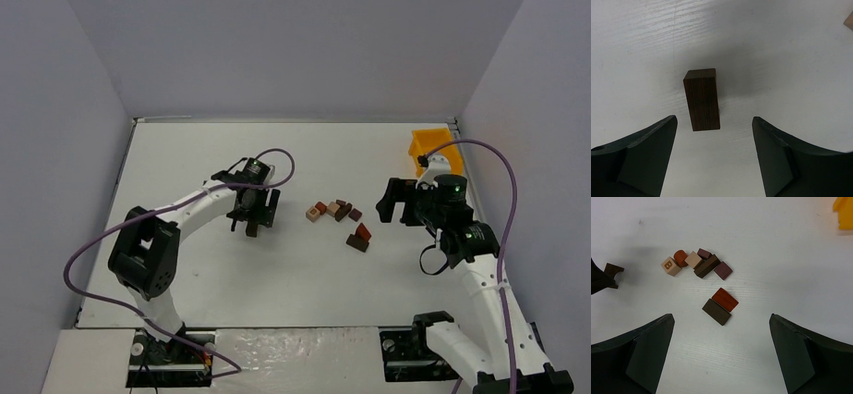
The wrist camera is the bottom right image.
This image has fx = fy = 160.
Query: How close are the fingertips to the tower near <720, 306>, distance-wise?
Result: ~19.7 centimeters
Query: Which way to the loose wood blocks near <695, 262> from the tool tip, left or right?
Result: left
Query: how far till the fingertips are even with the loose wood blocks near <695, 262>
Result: ~20.1 centimeters
